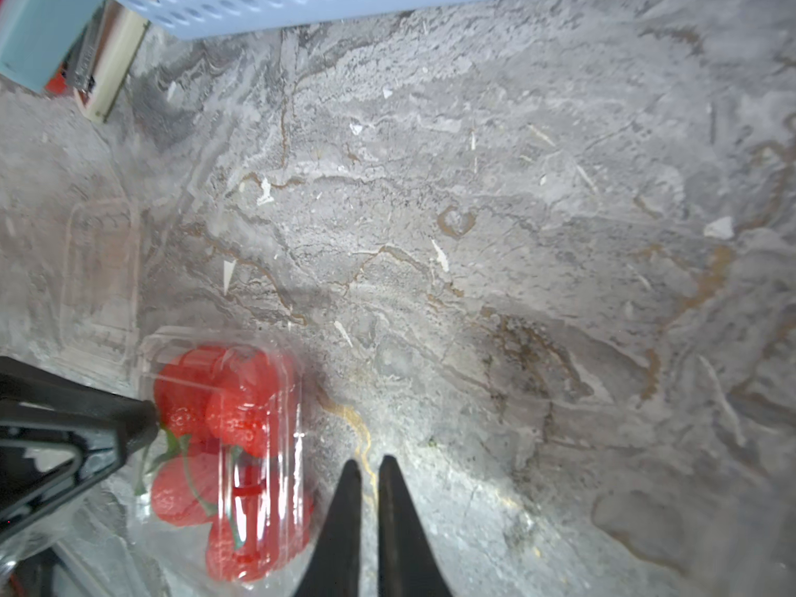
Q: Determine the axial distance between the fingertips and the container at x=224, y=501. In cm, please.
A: Around 3.0 cm to go.
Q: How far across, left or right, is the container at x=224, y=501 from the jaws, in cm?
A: Close to 6.4 cm left.
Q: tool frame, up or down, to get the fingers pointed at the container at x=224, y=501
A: Shift down.
